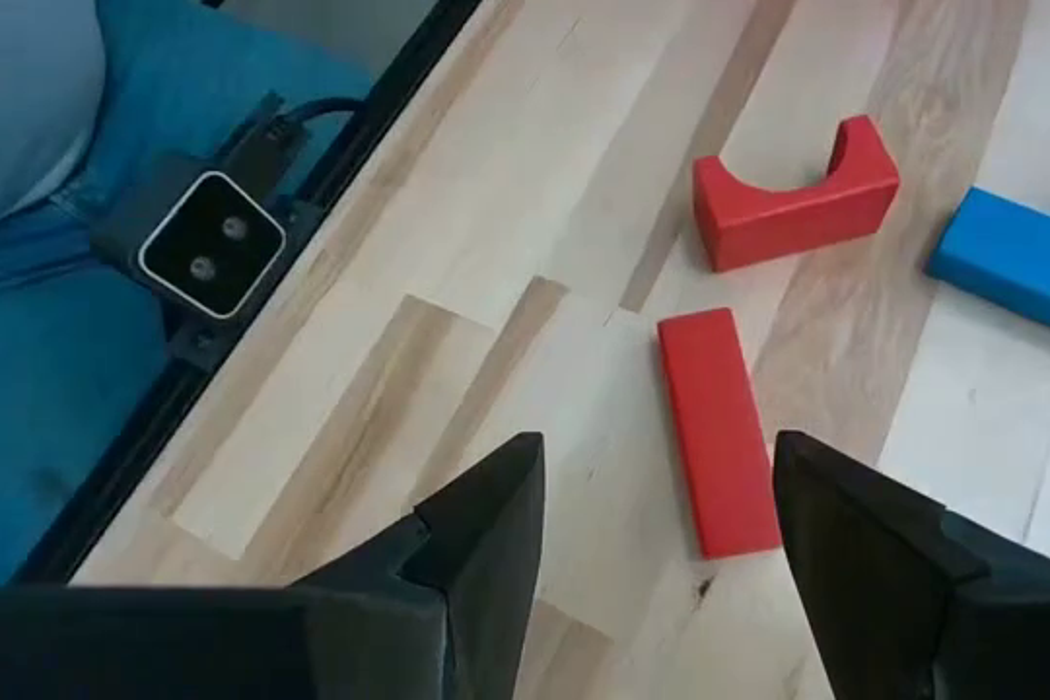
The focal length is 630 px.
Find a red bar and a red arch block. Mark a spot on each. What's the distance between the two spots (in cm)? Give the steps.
Red bar: at (718, 457), depth ≈ 18.6 cm
Red arch block: at (796, 195), depth ≈ 20.0 cm
Gap in the image plane ≈ 8.6 cm
Depth gap = 20.0 - 18.6 = 1.4 cm
Total distance = √(gap in the image plane² + depth gap²) = √(8.6² + 1.4²) = 8.7 cm
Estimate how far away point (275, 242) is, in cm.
24.2
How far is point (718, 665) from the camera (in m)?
0.178
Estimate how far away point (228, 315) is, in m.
0.234
